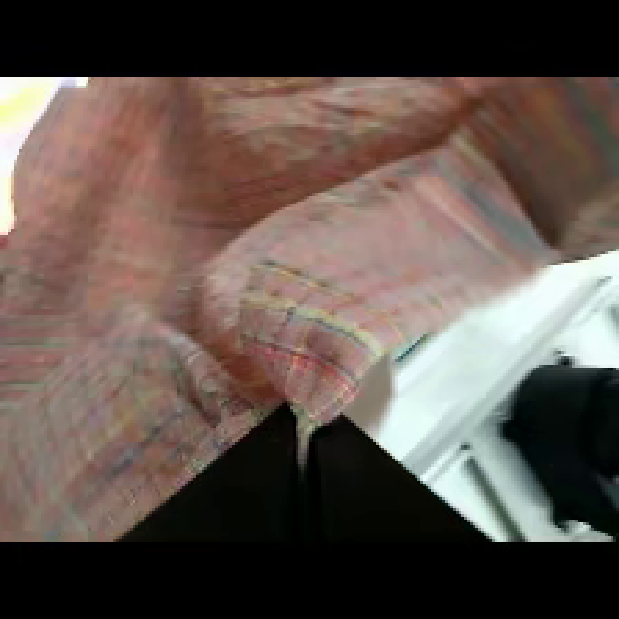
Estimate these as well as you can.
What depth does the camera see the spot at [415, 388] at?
57.6 centimetres.
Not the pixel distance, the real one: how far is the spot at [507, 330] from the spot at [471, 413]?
9.0 centimetres.
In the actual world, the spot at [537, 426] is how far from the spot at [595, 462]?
6.2 centimetres.
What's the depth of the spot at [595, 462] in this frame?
54.9 centimetres.
